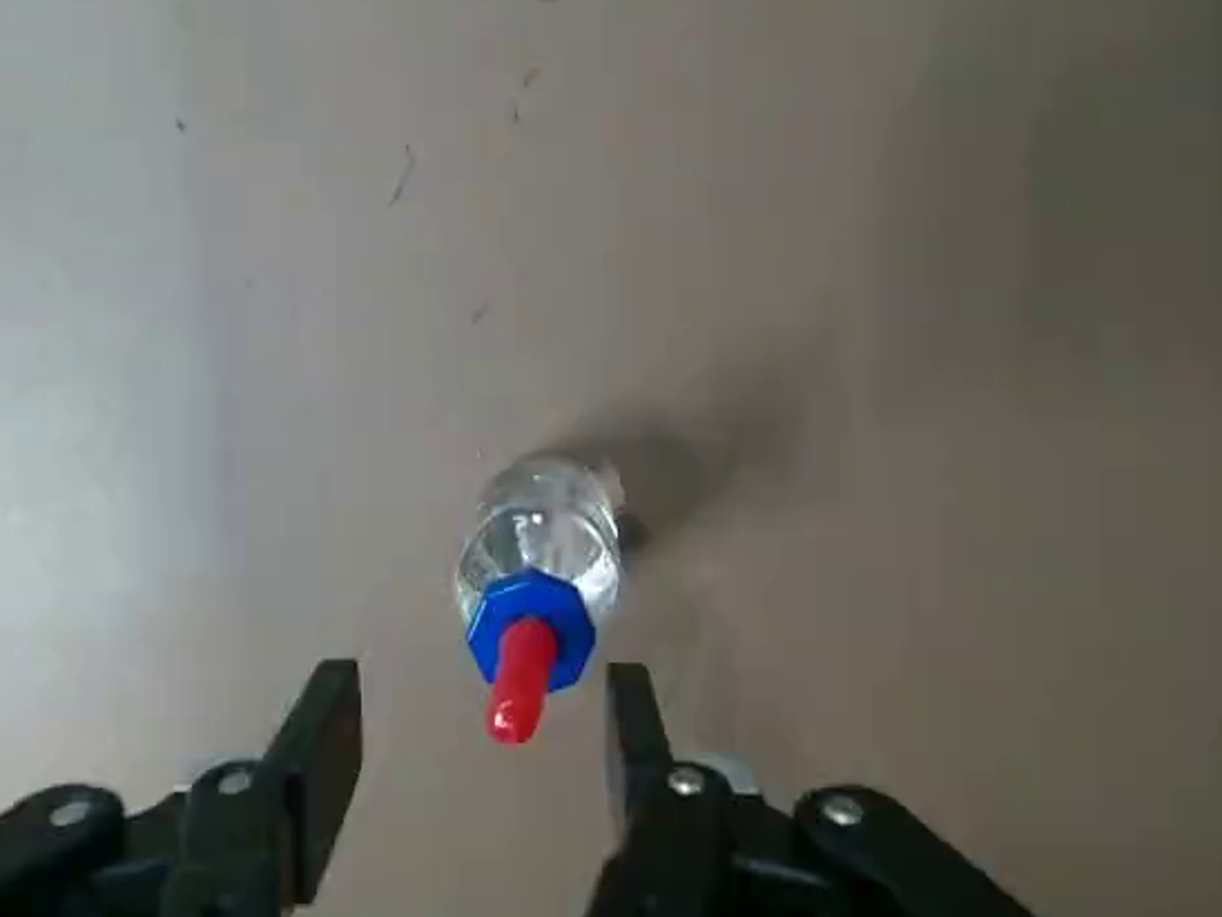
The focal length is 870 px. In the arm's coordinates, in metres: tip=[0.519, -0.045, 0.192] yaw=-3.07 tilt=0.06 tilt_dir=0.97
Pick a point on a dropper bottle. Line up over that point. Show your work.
Dropper bottle: pixel (536, 574)
Where the gripper would land: (531, 463)
Error right in the picture ≈ 0.005 m
Error up in the picture ≈ -0.010 m
Picture right, in the arm's axes = (cos(yaw), sin(yaw)) = (cos(-3.07), sin(-3.07)) = (-0.997, -0.072)
Picture up, in the arm's axes = (-sin(yaw), cos(yaw)) = (0.072, -0.997)
Move = error right × picture right + error up × picture up = 0.005 × (-0.997, -0.072) + (-0.010) × (0.072, -0.997) = (-0.006, 0.010) m
Target = tip + move = (0.519, -0.045) + (-0.006, 0.010) = (0.513, -0.035) m
Length of the move = √((-0.006)² + 0.010²) = 0.012 m
Lined up to begin with (within 0.02 m)? 0.012 < 0.02, so yes
